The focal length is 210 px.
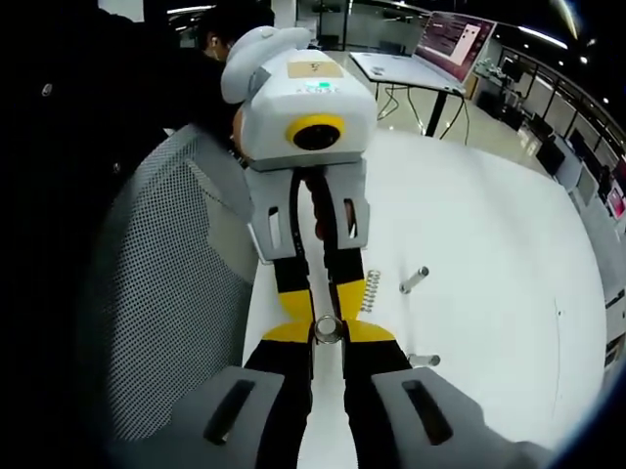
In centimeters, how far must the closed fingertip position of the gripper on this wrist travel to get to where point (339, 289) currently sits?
2.7

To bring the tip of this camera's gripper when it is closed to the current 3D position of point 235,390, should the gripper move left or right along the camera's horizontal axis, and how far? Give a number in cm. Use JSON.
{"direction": "left", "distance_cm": 3.0}

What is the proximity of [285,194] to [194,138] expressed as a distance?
6.09 inches

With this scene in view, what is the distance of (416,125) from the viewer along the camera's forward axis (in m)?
1.740

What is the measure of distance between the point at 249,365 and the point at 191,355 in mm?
169

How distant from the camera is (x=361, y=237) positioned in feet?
0.456

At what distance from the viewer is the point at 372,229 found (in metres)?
0.291

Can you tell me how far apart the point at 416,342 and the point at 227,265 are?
9.93 inches

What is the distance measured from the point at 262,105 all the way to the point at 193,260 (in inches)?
7.60

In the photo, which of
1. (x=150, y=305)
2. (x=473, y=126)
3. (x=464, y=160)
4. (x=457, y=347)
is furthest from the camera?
(x=473, y=126)

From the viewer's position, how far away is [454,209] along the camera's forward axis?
12.32 inches

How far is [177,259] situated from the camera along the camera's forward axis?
17.6cm

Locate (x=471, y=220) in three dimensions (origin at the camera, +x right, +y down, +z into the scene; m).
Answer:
(0.273, -0.023, 0.300)

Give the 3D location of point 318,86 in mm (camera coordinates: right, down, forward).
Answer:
(-1, -56, 65)

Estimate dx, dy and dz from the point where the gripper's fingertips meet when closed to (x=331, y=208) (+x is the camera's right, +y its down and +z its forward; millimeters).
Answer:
(4, -78, 14)

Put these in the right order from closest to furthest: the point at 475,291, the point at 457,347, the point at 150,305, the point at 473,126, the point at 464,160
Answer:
the point at 150,305, the point at 457,347, the point at 475,291, the point at 464,160, the point at 473,126

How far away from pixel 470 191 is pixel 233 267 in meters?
0.453

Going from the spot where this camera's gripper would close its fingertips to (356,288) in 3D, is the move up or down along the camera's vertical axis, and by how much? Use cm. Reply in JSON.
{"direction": "up", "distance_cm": 2.4}

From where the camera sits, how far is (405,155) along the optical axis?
0.393 metres

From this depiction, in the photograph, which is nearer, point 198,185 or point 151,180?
point 151,180

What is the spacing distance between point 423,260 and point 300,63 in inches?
10.61

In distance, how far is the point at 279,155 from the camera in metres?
0.104

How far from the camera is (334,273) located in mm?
136

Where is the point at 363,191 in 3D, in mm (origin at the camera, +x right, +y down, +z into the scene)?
(29, -28, 136)

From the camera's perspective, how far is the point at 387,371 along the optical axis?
5.8cm

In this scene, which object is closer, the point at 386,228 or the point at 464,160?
the point at 386,228

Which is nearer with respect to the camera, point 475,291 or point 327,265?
point 327,265
